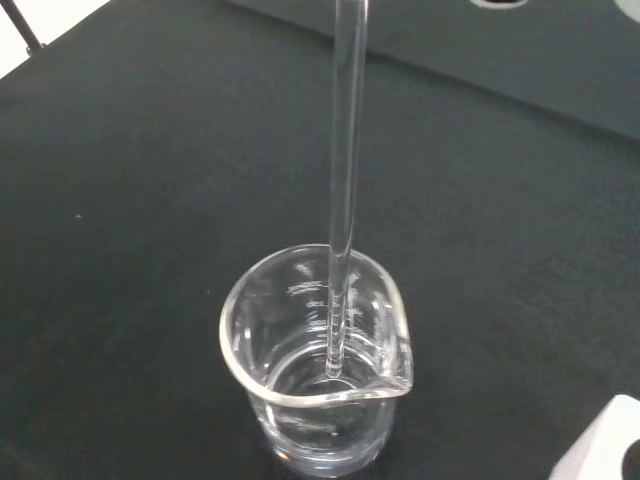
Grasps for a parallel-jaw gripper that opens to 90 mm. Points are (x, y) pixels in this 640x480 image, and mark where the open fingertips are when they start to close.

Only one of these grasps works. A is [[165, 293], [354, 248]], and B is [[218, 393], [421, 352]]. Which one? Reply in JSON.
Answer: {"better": "B", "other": "slips"}

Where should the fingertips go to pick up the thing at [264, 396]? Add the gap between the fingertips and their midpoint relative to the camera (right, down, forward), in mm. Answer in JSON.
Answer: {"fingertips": [[206, 365], [426, 334]], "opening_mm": 89, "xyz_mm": [-2, 44, 247]}

